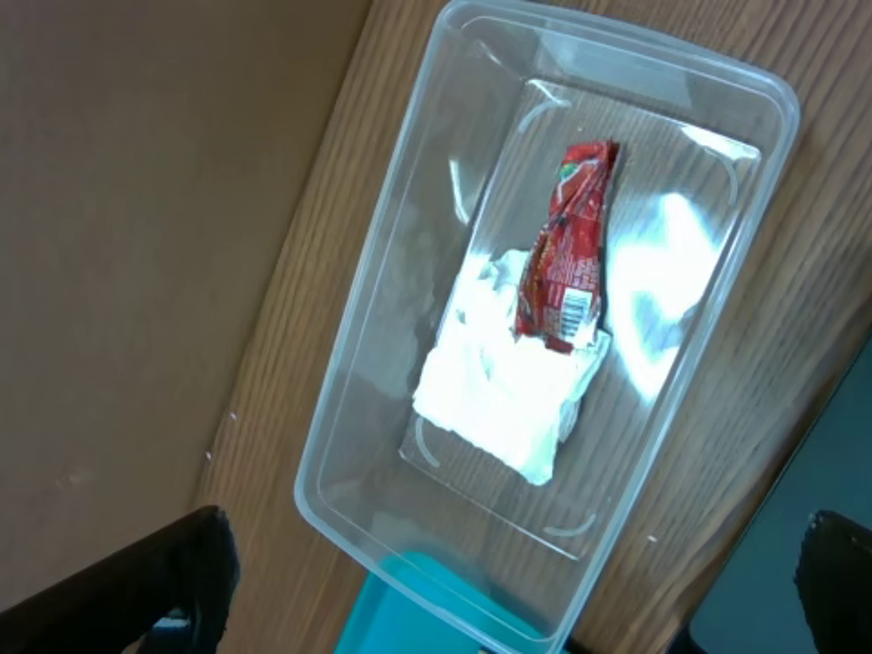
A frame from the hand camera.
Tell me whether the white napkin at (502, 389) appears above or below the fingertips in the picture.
above

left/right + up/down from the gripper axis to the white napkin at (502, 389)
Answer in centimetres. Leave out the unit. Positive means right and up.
[-1.0, -13.0]

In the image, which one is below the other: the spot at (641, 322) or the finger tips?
the finger tips

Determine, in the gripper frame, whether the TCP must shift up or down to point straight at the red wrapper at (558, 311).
down

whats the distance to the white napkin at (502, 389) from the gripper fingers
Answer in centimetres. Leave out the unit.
29.5

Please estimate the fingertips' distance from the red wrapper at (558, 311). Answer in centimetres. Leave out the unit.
26.7

